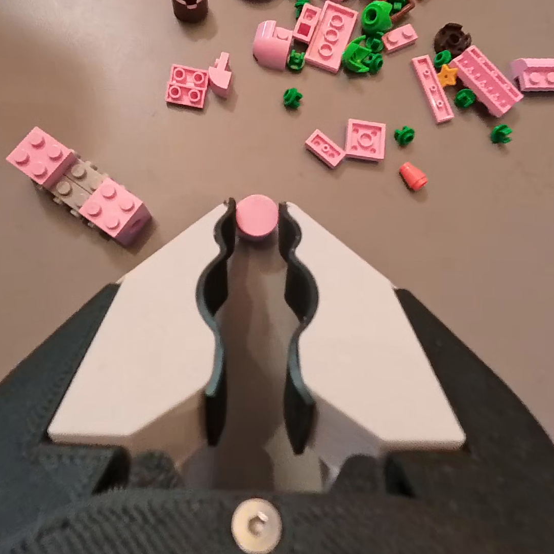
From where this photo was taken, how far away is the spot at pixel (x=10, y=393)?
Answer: The camera is 70 mm from the spot at pixel (x=10, y=393).
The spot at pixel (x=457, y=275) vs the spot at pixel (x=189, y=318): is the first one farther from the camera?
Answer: Yes.
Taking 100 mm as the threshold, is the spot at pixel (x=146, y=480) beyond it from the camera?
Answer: No.
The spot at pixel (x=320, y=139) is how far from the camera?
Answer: The camera is 170 mm from the spot at pixel (x=320, y=139).
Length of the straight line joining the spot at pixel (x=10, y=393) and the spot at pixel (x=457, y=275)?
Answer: Around 161 mm, point to point.
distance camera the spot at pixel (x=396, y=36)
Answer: About 178 mm.
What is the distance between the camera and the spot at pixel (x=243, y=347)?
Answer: It's 161 mm away.
